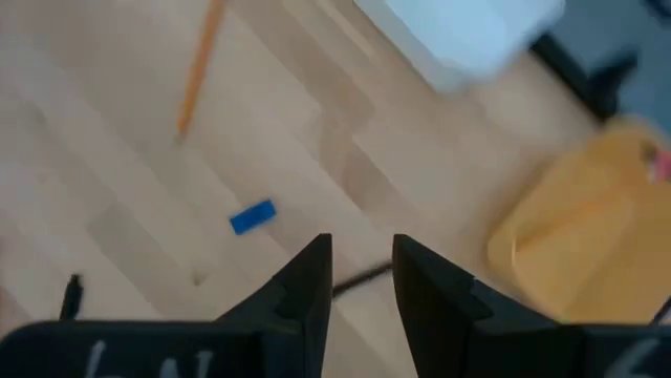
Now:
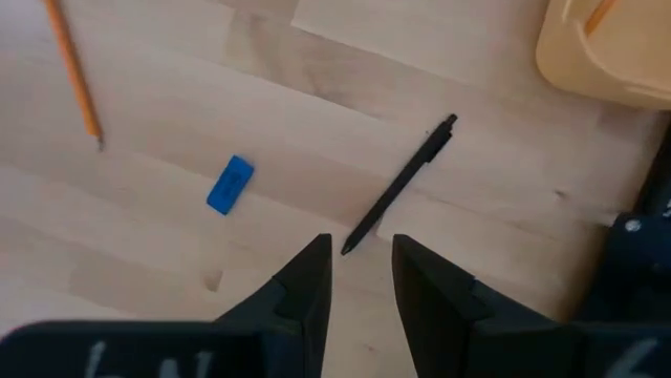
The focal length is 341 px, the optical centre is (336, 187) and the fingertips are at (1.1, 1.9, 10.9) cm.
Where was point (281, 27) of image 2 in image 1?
[344, 136]
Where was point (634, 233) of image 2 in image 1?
out of view
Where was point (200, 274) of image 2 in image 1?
[192, 269]
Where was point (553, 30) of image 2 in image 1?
[501, 234]
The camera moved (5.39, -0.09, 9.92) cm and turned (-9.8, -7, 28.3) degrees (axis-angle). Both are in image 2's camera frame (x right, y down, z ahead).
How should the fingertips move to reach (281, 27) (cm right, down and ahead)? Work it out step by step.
Match in image 1: (344, 136)
Lens distortion: small
With the camera's turn undone = (344, 136) rotated by (9.8, 7, -28.3) degrees = (344, 68)
Disparity in x = 344 - 281 = 63 px
Pixels from centre = 344 - 336 = 8 px
Depth = (focal length × move right - pixels from centre × move ahead) / disparity = (341 × 5.39 - 8 × 9.92) / 63 = (1837.99 - 79.36) / 63 = 1758.63 / 63 = 27.9 cm
Right of the camera = (x - centre x) × depth / focal length = (281 - 336) × 27.9 / 341 = -4.5 cm
Down from the camera = (y - centre y) × depth / focal length = (27 - 187) × 27.9 / 341 = -13.1 cm
From the fingertips = (right, down, depth) - fingertips = (-4.5, -13.1, 27.9) - (1.1, 1.9, 10.9) = (-5.6, -15.0, 17.0) cm
Between the fingers? no
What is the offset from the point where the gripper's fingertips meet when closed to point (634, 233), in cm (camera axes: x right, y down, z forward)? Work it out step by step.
Match in image 1: out of view, so can't triangulate
Estimated depth ≈ 25.2 cm
Right of the camera ≈ 22.4 cm
Down from the camera ≈ 3.4 cm
From the fingertips = (right, down, depth) - fingertips = (22.4, 3.4, 25.2) - (1.1, 1.9, 10.9) = (21.3, 1.5, 14.3) cm
Between the fingers? no
